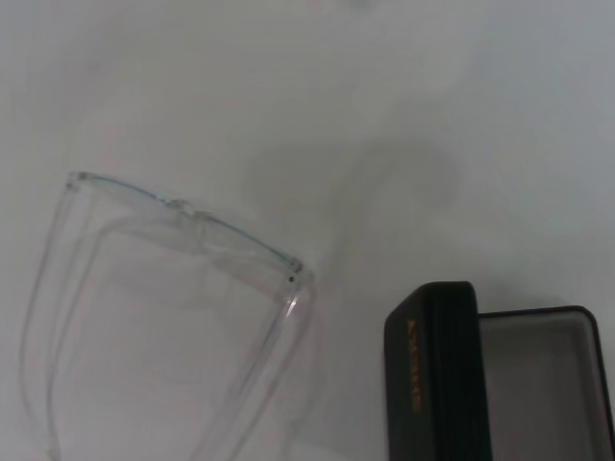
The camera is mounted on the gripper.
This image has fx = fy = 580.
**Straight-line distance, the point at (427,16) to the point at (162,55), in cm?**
Around 17.0 centimetres.

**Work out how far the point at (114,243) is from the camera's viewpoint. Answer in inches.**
13.6 inches.

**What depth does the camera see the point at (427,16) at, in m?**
About 0.317 metres from the camera.

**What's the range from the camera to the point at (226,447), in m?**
0.282 metres, roughly.

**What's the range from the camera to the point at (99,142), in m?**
I'd estimate 0.377 metres.

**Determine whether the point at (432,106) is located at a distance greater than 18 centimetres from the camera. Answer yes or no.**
yes

